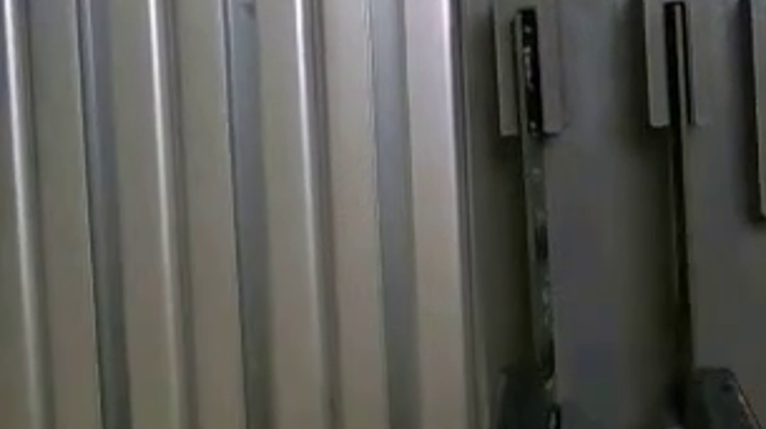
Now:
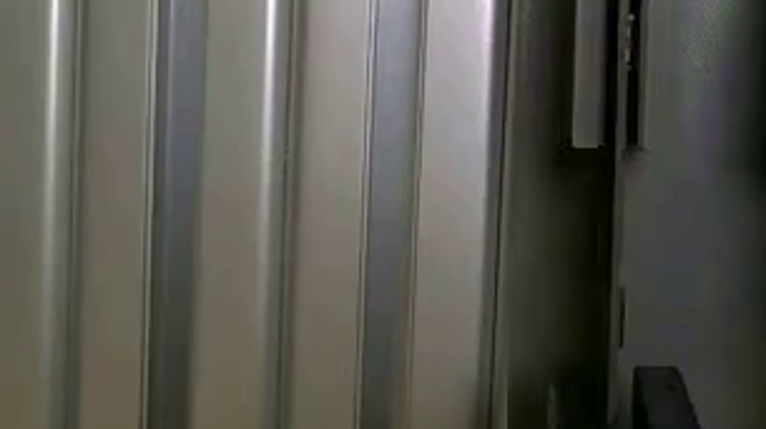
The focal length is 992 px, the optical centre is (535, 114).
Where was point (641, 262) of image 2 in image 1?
[562, 208]
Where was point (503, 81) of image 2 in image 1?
[460, 95]
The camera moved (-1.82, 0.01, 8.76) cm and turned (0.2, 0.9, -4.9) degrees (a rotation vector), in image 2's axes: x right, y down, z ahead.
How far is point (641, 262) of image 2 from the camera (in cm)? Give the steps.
Same point in image 1: (562, 208)
Lens distortion: small
Without the rotation = (562, 208) rotated by (-0.2, -0.9, 4.9) degrees = (538, 213)
Disparity in x = 538 - 641 = -103 px
Pixels from centre = 538 - 535 = 3 px
Depth = (focal length * move right - pixels from centre * move ahead) / disparity = (992 * (-1.82) - 3 * 8.76) / (-103) = (-1805.44 - 26.28) / (-103) = -1831.72 / (-103) = 17.8 cm
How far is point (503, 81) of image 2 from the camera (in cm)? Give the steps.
Same point in image 1: (460, 95)
Lens distortion: small
Without the rotation = (460, 95) rotated by (-0.2, -0.9, 4.9) degrees = (446, 91)
Disparity in x = 446 - 503 = -57 px
Pixels from centre = 446 - 535 = -89 px
Depth = (focal length * move right - pixels from centre * move ahead) / disparity = (992 * (-1.82) - (-89) * 8.76) / (-57) = (-1805.44 - (-779.64)) / (-57) = -1025.8 / (-57) = 18.0 cm
